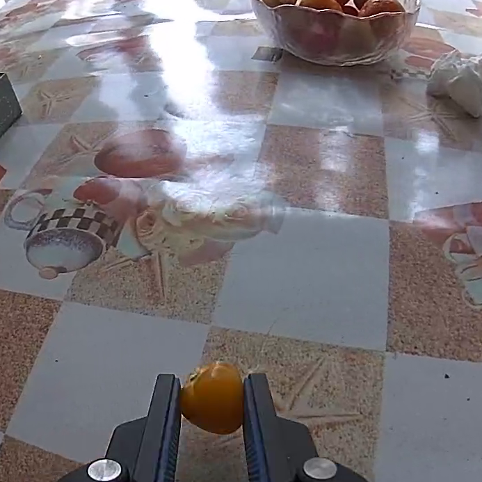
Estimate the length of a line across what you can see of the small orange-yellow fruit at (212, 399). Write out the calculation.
True size: about 2.0 cm
Endpoints: (212, 362), (212, 433)
Apparent size = 433 - 362 = 71 px
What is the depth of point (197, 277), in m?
0.173
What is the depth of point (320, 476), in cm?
7.2
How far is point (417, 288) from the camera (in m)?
0.156
